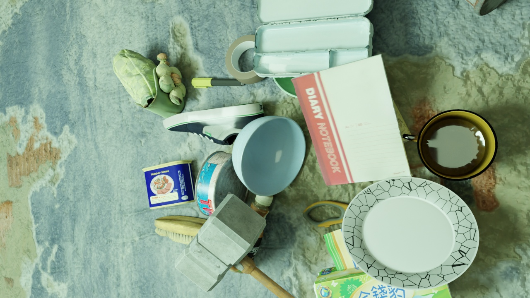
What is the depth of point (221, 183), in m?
0.715
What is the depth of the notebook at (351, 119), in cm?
63.2
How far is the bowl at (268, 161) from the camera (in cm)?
70.5
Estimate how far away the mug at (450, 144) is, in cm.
58.2
